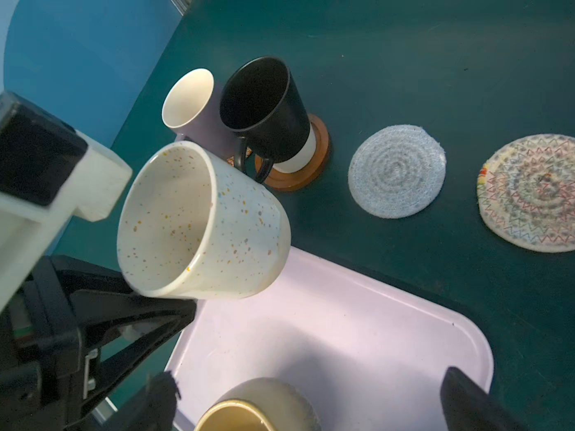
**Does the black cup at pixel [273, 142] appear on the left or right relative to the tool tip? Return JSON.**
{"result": "left"}

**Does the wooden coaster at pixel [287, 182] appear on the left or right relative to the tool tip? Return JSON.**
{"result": "left"}

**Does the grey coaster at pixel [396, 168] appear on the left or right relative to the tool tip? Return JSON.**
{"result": "right"}

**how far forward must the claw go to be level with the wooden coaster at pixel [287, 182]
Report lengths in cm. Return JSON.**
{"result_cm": 28.5}

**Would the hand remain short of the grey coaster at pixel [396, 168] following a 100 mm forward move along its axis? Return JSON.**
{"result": true}

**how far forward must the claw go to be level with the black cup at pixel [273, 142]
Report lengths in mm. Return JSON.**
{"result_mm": 244}

